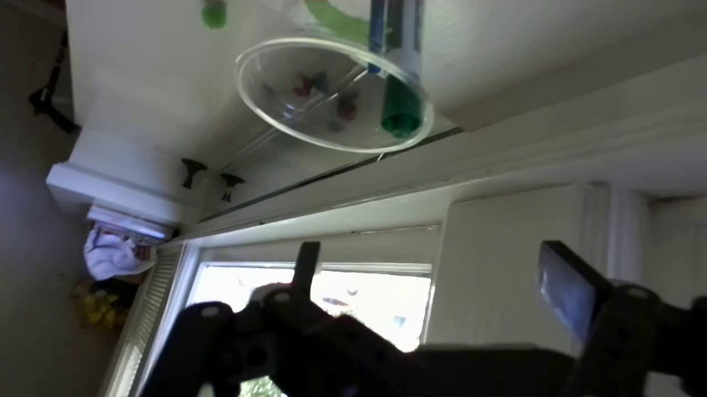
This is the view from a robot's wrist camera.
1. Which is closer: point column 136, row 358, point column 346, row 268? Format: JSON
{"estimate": "point column 346, row 268"}
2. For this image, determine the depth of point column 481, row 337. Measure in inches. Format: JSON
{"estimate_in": 12.1}
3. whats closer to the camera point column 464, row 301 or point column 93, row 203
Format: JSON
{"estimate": "point column 464, row 301"}
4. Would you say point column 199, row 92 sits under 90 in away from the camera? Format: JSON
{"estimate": true}
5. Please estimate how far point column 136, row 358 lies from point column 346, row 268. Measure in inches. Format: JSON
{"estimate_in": 46.8}
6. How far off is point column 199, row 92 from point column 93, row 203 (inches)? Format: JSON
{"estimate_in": 28.0}
